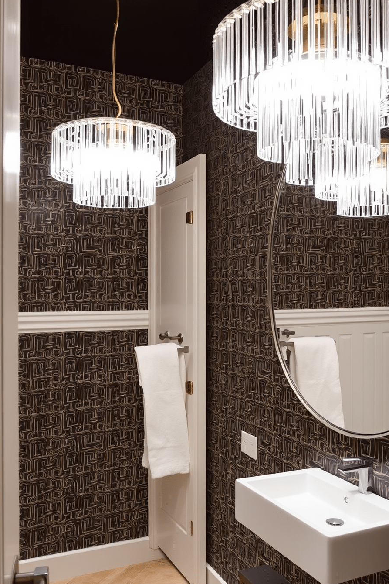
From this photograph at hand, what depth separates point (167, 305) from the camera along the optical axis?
10.0ft

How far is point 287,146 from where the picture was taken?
1249 mm

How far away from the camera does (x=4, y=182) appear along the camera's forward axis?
66 cm

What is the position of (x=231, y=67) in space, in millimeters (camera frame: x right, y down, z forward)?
(84, -516, 1186)

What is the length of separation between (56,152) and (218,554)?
2.14 m

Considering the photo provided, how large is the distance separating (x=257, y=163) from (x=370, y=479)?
4.61ft

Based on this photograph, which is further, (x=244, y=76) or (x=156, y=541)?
(x=156, y=541)

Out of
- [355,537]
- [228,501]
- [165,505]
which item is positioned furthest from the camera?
[165,505]

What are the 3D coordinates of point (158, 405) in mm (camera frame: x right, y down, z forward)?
(-198, 617, 2859)

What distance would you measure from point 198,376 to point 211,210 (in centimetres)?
90

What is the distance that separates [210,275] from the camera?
285 centimetres

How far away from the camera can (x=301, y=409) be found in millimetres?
2102

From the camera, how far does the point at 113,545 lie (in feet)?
10.0

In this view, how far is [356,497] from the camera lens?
69.7 inches

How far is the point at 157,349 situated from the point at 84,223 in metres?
0.83

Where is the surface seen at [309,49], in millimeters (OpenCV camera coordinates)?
(237, -499, 1063)

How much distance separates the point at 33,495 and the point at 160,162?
1.97m

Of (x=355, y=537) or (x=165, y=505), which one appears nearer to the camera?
(x=355, y=537)

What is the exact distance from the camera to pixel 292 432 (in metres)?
2.16

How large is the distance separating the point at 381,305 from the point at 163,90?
210 centimetres

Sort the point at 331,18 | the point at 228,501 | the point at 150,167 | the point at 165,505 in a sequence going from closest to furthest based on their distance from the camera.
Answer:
1. the point at 331,18
2. the point at 150,167
3. the point at 228,501
4. the point at 165,505

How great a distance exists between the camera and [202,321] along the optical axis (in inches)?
110

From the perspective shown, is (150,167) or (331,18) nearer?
(331,18)
